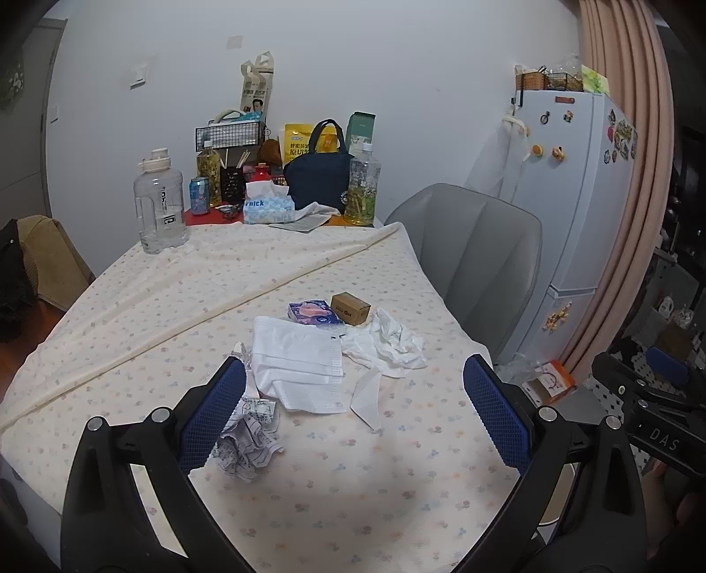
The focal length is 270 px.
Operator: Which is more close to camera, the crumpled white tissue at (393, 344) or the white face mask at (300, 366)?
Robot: The white face mask
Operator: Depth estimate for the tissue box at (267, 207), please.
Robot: 66.4 cm
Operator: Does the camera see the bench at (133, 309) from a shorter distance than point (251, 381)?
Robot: No
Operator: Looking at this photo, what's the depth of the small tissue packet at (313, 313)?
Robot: 35.0 cm
